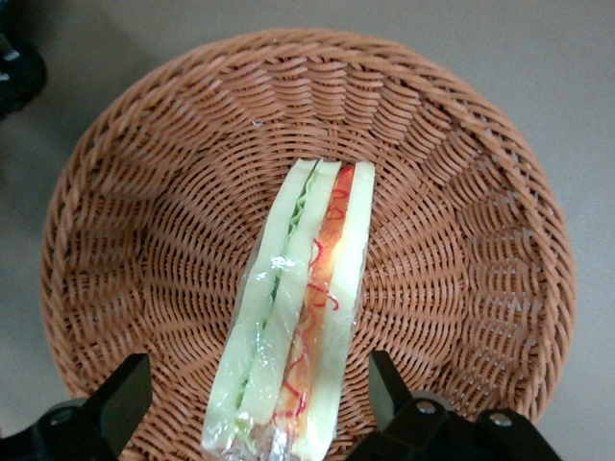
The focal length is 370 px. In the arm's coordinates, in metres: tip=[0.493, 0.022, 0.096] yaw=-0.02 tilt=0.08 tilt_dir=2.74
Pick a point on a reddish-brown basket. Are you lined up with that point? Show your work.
Reddish-brown basket: at (169, 182)
Where the gripper would land: (282, 354)
Offset right in the picture ≈ -0.086 m
Offset up in the picture ≈ 0.076 m
Picture right, in the arm's axes = (cos(yaw), sin(yaw)) = (cos(-0.02), sin(-0.02)) = (1.000, -0.020)
Picture up, in the arm's axes = (-sin(yaw), cos(yaw)) = (0.020, 1.000)
Move = offset right × picture right + offset up × picture up = -0.086 × (1.000, -0.020) + 0.076 × (0.020, 1.000) = (-0.084, 0.078) m
New position = tip + move = (0.493, 0.022) + (-0.084, 0.078) = (0.409, 0.100) m
Length of the move = √((-0.084)² + 0.078²) = 0.115 m
Lined up (within 0.02 m)? 0.115 ≥ 0.02, so no
